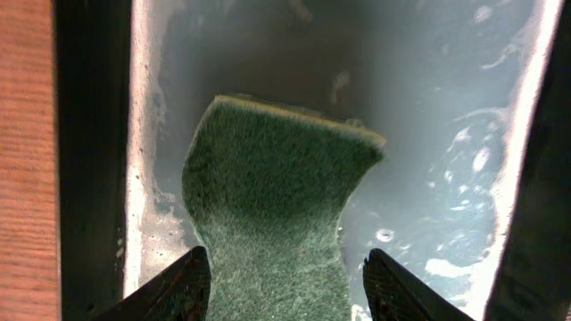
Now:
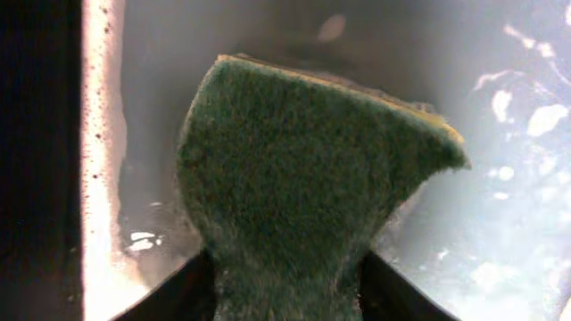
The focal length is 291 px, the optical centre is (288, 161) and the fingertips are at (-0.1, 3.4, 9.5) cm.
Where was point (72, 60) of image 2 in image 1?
[122, 98]
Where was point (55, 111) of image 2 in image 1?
[110, 133]
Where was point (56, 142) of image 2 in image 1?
[109, 154]
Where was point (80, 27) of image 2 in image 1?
[129, 76]
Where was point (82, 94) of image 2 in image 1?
[129, 121]
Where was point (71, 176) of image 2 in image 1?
[119, 177]
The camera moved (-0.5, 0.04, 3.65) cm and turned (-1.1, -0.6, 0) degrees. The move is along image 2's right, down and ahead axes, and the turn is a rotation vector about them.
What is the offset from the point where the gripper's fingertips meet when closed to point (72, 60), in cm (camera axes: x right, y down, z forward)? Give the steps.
Match in image 1: (122, 98)
Lens distortion: small
With the camera's turn undone = (122, 98) rotated by (1.1, 0.6, 0) degrees = (125, 93)
Shift in x = 125 − 72 = 53 px
Pixels from centre = 125 − 288 = -163 px
Depth = (focal length × move right − pixels from centre × move ahead) / shift = (291 × (-0.5) − (-163) × 3.65) / 53 = (-145.5 − (-594.95)) / 53 = 449.45 / 53 = 8.5 cm
Right of the camera = (x − centre x) × depth / focal length = (72 − 288) × 8.5 / 291 = -6.3 cm
Down from the camera = (y − centre y) × depth / focal length = (60 − 161) × 8.5 / 291 = -3.0 cm
From the fingertips = (right, down, depth) − fingertips = (-6.3, -3.0, 8.5) − (-0.1, 3.4, 9.5) = (-6.2, -6.4, -1.0) cm
Between the fingers? no
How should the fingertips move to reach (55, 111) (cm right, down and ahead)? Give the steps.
Match in image 1: (110, 133)
Lens distortion: small
With the camera's turn undone = (110, 133) rotated by (1.1, 0.6, 0) degrees = (114, 128)
Shift in x = 114 − 55 = 59 px
Pixels from centre = 114 − 288 = -174 px
Depth = (focal length × move right − pixels from centre × move ahead) / shift = (291 × (-0.5) − (-174) × 3.65) / 59 = (-145.5 − (-635.1)) / 59 = 489.6 / 59 = 8.3 cm
Right of the camera = (x − centre x) × depth / focal length = (55 − 288) × 8.3 / 291 = -6.6 cm
Down from the camera = (y − centre y) × depth / focal length = (111 − 161) × 8.3 / 291 = -1.4 cm
From the fingertips = (right, down, depth) − fingertips = (-6.6, -1.4, 8.3) − (-0.1, 3.4, 9.5) = (-6.5, -4.8, -1.2) cm
Between the fingers? no
